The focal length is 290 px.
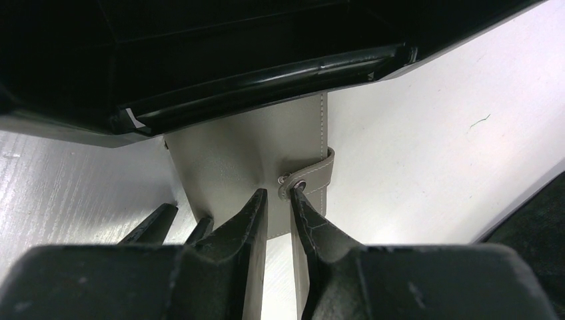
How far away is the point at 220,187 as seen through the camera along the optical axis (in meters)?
0.148

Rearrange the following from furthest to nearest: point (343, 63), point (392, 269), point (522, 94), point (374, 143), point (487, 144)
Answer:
point (487, 144) → point (522, 94) → point (374, 143) → point (343, 63) → point (392, 269)

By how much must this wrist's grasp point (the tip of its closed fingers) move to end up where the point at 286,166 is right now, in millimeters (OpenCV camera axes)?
(4, -14, 0)

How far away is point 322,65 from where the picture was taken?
0.094 metres

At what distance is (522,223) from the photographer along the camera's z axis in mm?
329

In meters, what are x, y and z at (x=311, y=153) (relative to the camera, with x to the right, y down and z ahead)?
(0.016, -0.004, 0.148)

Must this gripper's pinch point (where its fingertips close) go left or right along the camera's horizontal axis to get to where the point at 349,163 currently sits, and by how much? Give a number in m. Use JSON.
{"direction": "right", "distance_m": 0.048}

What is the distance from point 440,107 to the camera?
0.630ft

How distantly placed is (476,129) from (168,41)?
0.225 m

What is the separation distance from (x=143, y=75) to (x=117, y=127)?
0.80 inches

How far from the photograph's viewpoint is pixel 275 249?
0.228m

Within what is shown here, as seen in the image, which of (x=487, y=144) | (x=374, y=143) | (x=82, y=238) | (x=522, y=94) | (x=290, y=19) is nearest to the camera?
(x=290, y=19)

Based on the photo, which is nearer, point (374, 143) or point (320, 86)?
point (320, 86)

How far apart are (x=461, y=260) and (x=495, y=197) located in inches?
13.71

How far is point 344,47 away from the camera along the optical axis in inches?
3.86

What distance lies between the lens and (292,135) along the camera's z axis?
0.138 m

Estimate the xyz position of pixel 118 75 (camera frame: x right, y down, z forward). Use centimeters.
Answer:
(-5.1, -2.7, 8.9)

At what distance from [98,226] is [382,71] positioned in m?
0.162

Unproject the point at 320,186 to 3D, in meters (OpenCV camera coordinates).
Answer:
(0.022, 0.015, 0.166)

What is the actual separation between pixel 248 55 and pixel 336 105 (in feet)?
0.256

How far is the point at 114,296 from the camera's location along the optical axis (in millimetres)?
31

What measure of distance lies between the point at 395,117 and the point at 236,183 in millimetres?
110

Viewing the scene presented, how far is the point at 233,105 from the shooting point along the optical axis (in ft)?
0.310

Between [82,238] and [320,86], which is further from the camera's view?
[82,238]

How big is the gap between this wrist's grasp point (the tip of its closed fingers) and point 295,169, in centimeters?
1.6

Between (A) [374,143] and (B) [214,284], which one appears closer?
(B) [214,284]

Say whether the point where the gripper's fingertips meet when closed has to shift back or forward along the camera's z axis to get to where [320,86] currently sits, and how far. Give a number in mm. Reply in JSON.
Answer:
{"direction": "back", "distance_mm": 43}
